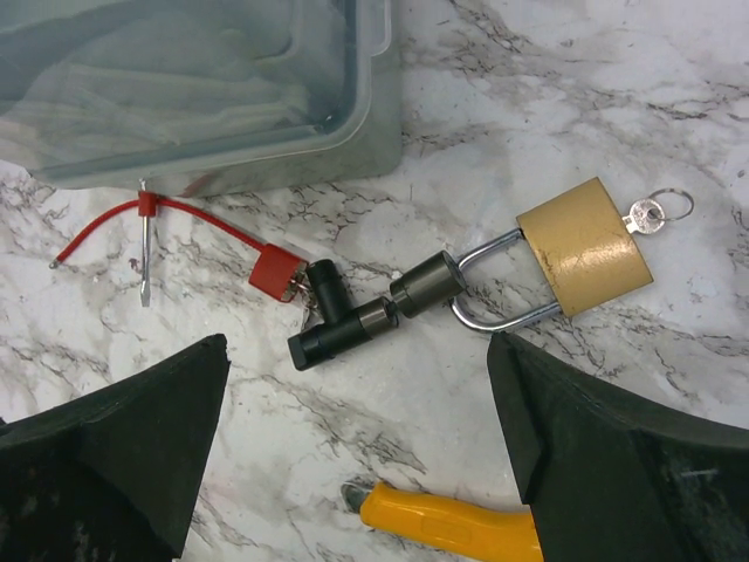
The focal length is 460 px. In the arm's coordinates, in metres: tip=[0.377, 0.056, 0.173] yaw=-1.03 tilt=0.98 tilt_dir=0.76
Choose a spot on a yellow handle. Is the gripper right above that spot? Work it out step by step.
Yellow handle: pixel (459, 527)
Going straight down, the gripper lands at: (449, 331)
Offset right in the picture ≈ 0.005 m
Offset up in the picture ≈ -0.117 m
Picture right, in the arm's axes = (cos(yaw), sin(yaw)) = (cos(-1.03), sin(-1.03)) = (0.515, -0.857)
Picture up, in the arm's axes = (-sin(yaw), cos(yaw)) = (0.857, 0.515)
Move = offset right × picture right + offset up × picture up = 0.005 × (0.515, -0.857) + (-0.117) × (0.857, 0.515) = (-0.098, -0.065) m
Target = tip + move = (0.377, 0.056) + (-0.098, -0.065) = (0.279, -0.009) m
Distance to move = √((-0.098)² + (-0.065)²) = 0.118 m
Lined up (within 0.02 m)? 0.118 ≥ 0.02, so no
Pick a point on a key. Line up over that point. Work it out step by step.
Key: pixel (646, 219)
Going straight down, the gripper lands at: (449, 331)
Offset right in the picture ≈ 0.116 m
Offset up in the picture ≈ 0.062 m
Picture right, in the arm's axes = (cos(yaw), sin(yaw)) = (cos(-1.03), sin(-1.03)) = (0.515, -0.857)
Picture up, in the arm's axes = (-sin(yaw), cos(yaw)) = (0.857, 0.515)
Move = offset right × picture right + offset up × picture up = 0.116 × (0.515, -0.857) + 0.062 × (0.857, 0.515) = (0.113, -0.067) m
Target = tip + move = (0.377, 0.056) + (0.113, -0.067) = (0.490, -0.011) m
Distance to move = √(0.113² + (-0.067)²) = 0.131 m
Lined up to begin with (within 0.02 m)? 0.131 ≥ 0.02, so no
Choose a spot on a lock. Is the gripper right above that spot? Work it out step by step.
Lock: pixel (589, 256)
Going straight down, the gripper lands at: (449, 331)
Offset right in the picture ≈ 0.084 m
Offset up in the picture ≈ 0.041 m
Picture right, in the arm's axes = (cos(yaw), sin(yaw)) = (cos(-1.03), sin(-1.03)) = (0.515, -0.857)
Picture up, in the arm's axes = (-sin(yaw), cos(yaw)) = (0.857, 0.515)
Move = offset right × picture right + offset up × picture up = 0.084 × (0.515, -0.857) + 0.041 × (0.857, 0.515) = (0.078, -0.051) m
Target = tip + move = (0.377, 0.056) + (0.078, -0.051) = (0.455, 0.005) m
Distance to move = √(0.078² + (-0.051)²) = 0.093 m
Lined up (within 0.02 m)? 0.093 ≥ 0.02, so no
